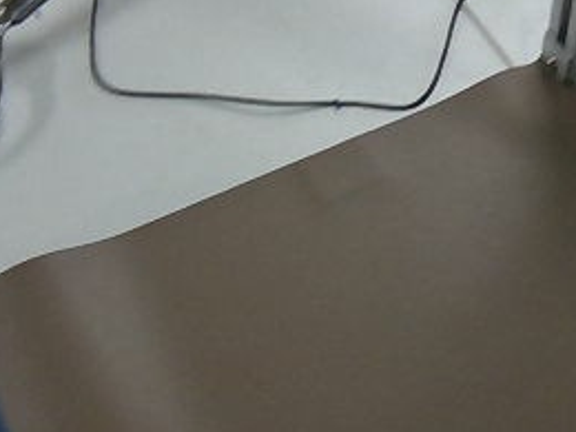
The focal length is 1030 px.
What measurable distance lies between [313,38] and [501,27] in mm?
145

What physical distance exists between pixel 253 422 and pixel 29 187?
30.1cm

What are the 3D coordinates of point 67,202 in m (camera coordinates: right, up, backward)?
(-0.146, 0.009, -0.726)

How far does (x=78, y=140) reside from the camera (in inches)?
29.91

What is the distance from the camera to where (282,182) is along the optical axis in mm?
594

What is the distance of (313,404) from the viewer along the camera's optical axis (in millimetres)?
513

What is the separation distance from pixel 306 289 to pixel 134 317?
9.0 cm

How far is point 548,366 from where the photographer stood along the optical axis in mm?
510

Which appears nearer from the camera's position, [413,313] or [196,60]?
[413,313]

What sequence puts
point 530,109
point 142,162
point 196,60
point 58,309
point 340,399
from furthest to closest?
point 196,60 → point 142,162 → point 530,109 → point 58,309 → point 340,399

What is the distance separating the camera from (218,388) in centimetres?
52.4

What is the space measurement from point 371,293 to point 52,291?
16.7 cm

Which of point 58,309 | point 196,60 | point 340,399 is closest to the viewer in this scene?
point 340,399

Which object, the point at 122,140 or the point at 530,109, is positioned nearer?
the point at 530,109

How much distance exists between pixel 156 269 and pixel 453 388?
172 mm

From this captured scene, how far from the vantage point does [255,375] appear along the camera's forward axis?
0.526m

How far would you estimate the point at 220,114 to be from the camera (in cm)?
76.1

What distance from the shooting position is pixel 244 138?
2.438 ft

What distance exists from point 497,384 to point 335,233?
0.125m

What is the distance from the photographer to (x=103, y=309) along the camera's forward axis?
557mm

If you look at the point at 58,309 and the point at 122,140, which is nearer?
the point at 58,309

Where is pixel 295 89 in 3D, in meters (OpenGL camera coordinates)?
(0.006, 0.093, -0.768)

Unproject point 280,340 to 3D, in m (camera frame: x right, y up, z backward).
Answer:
(-0.004, -0.064, -0.536)
